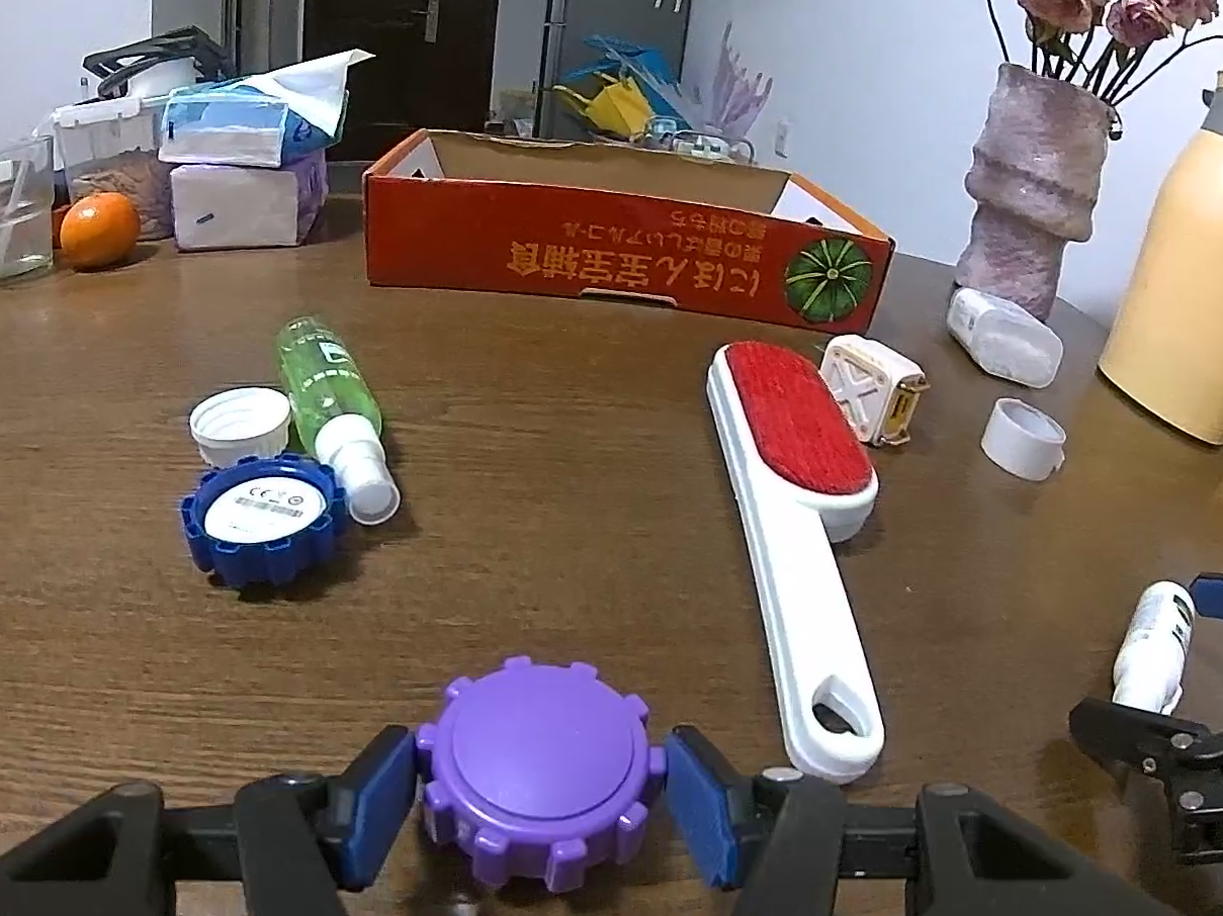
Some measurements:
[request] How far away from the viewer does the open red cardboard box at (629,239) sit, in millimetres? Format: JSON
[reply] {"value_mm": 408}
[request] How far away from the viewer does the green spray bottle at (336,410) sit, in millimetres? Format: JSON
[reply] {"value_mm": 258}
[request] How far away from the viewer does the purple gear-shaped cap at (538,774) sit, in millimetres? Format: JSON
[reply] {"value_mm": 140}
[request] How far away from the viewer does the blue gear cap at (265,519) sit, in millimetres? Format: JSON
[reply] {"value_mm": 221}
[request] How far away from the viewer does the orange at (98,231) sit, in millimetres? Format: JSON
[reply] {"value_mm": 434}
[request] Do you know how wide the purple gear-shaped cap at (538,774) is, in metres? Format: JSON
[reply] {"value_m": 0.044}
